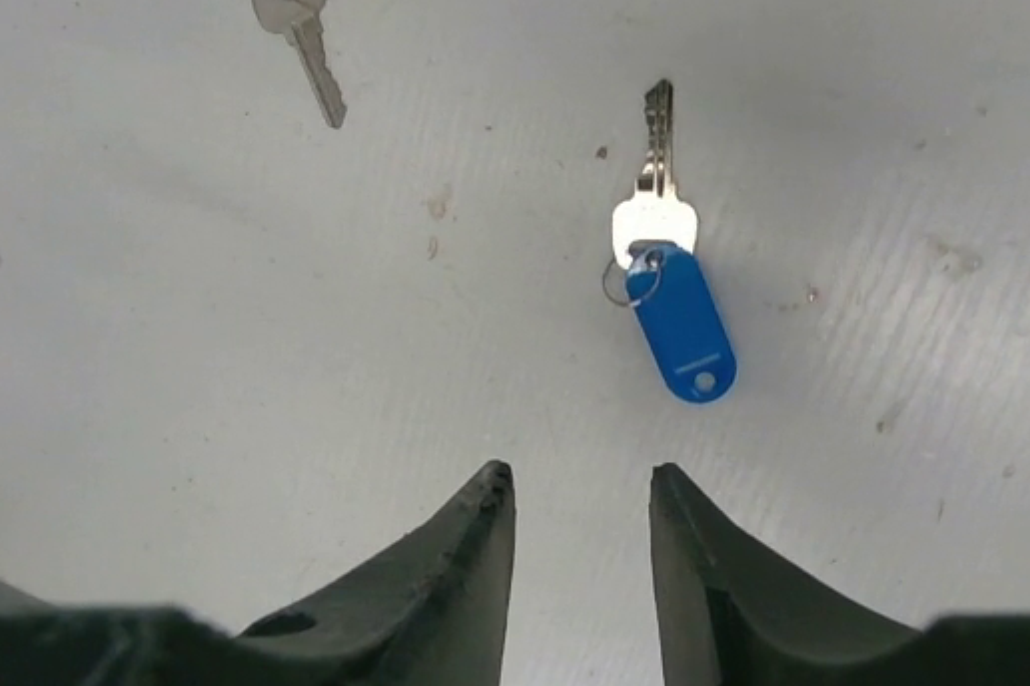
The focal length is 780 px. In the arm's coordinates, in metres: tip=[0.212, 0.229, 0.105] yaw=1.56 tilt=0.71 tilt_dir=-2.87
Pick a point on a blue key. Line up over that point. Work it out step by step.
Blue key: at (681, 322)
Where the gripper would land: (654, 389)
Gap right in the image ≈ 0.008 m
Gap up in the image ≈ 0.022 m
Image right, in the arm's axes = (cos(yaw), sin(yaw)) = (cos(1.56), sin(1.56)) = (0.011, 1.000)
Image up, in the arm's axes = (-sin(yaw), cos(yaw)) = (-1.000, 0.011)
Move = gap right * image right + gap up * image up = 0.008 * (0.011, 1.000) + 0.022 * (-1.000, 0.011) = (-0.022, 0.008) m
Goal = tip + move = (0.212, 0.229) + (-0.022, 0.008) = (0.190, 0.237) m
Length of the move = sqrt((-0.022)^2 + 0.008^2) = 0.023 m
Already lined up (within 0.02 m)? 0.023 >= 0.02, so no
